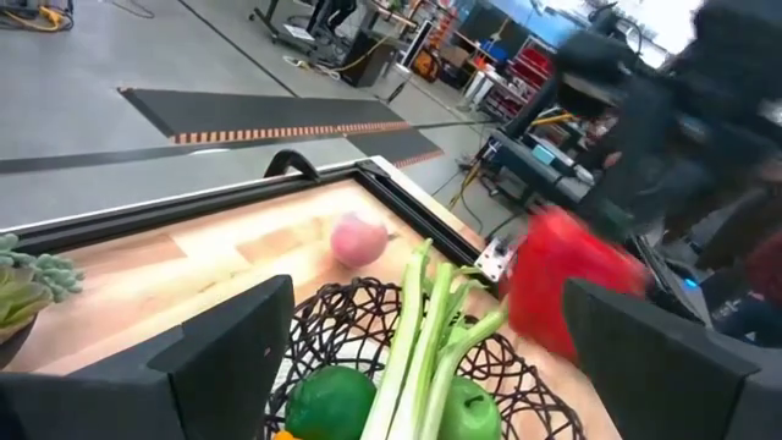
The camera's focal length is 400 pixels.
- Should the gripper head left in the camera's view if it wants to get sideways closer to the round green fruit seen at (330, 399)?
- Yes.
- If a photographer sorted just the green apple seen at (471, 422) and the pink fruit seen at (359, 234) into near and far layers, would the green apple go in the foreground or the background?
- The foreground.
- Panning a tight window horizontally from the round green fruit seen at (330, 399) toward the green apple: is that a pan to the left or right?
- Right.
